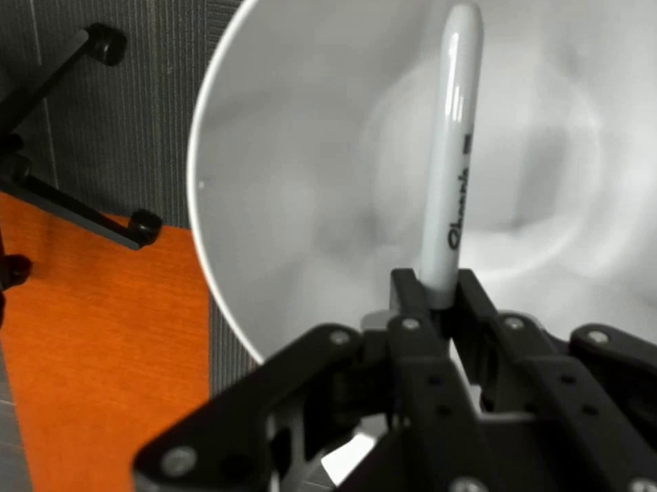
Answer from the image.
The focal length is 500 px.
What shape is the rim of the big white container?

Its rim is round.

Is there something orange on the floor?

Yes, there is an orange area on the floor at the left.

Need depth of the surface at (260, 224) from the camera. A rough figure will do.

Somewhere near 0.17 m.

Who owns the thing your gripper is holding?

I can't tell from the photo who owns it.

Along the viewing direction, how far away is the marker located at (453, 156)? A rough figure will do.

It's about 0.14 m away.

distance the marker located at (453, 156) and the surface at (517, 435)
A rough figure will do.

Somewhere around 0.08 m.

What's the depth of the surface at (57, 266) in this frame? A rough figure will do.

Maybe 1.21 m.

